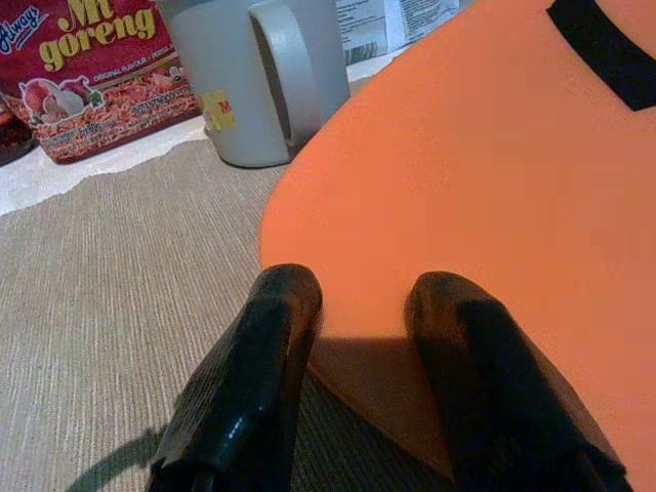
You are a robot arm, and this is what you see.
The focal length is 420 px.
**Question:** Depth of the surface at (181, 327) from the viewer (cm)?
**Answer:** It's roughly 14.4 centimetres from the lens.

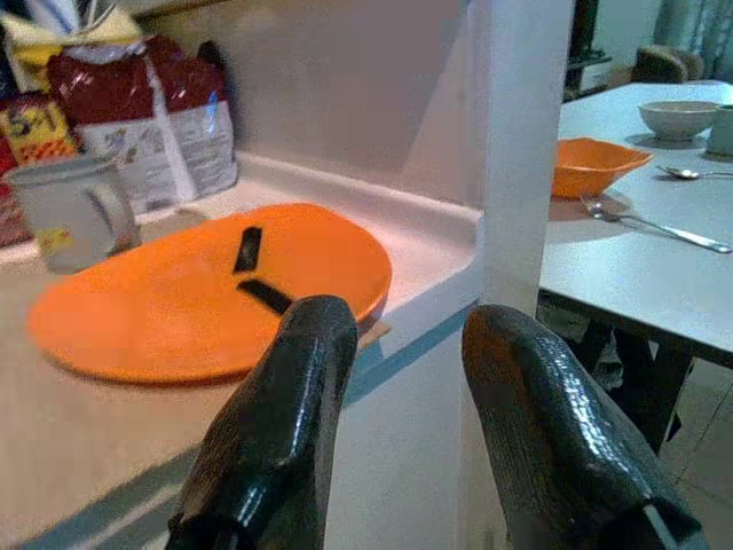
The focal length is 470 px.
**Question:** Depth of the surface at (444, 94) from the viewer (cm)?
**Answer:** It's roughly 33.3 centimetres from the lens.

